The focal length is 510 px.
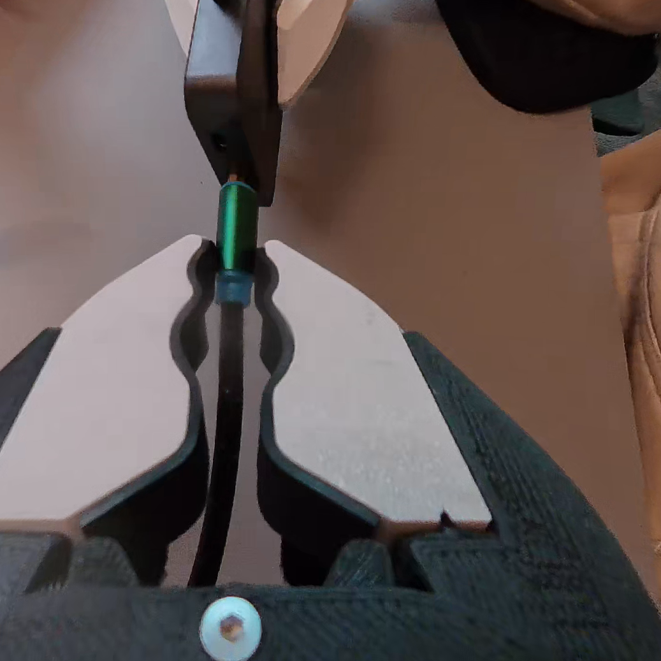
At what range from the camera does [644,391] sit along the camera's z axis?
32.6cm

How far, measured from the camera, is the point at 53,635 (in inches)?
1.90

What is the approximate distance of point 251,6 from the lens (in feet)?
0.387

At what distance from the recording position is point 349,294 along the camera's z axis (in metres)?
0.107

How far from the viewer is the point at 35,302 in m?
0.186

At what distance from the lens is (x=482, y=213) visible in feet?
0.995

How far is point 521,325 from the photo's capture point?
30.2 centimetres

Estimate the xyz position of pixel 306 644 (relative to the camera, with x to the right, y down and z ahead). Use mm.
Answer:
(-3, 29, 53)

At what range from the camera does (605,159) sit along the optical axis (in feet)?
1.274

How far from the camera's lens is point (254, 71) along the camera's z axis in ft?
0.405
